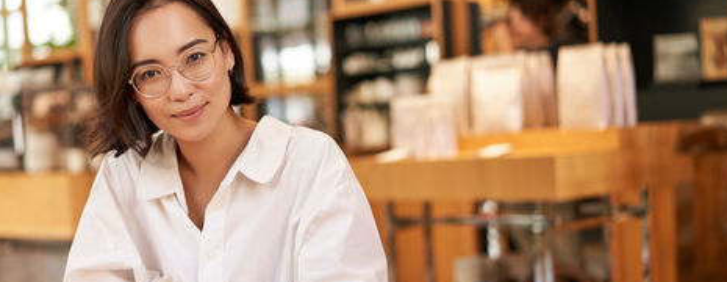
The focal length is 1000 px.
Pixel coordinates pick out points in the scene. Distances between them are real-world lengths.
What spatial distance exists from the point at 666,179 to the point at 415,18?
2669 millimetres

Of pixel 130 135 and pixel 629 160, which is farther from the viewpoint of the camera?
pixel 629 160

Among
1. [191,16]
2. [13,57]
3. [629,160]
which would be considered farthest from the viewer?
[13,57]

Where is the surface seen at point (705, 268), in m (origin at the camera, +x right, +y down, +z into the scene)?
(1.52, 0.57, 4.58)

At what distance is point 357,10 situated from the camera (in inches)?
242

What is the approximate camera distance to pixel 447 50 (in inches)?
228

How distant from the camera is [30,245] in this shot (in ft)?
14.4

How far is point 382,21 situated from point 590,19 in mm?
1342

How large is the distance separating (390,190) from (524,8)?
8.89 feet

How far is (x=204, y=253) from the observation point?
1.42 meters

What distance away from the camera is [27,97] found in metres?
4.24

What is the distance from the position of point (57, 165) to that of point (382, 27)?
8.20 feet

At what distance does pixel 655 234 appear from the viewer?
4.88m

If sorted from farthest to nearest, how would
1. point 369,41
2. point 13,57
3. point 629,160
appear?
1. point 369,41
2. point 13,57
3. point 629,160

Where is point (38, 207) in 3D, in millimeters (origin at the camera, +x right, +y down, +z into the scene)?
(-1350, 275, 4082)

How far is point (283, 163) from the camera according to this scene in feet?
4.72

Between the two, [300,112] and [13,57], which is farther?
[300,112]

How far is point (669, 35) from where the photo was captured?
17.8ft

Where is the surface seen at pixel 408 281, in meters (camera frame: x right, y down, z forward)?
(0.26, 0.81, 5.83)

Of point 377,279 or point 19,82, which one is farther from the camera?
point 19,82

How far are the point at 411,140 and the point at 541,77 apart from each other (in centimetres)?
65

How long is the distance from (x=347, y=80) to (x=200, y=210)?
4.92 m

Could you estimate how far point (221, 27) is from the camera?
1432mm
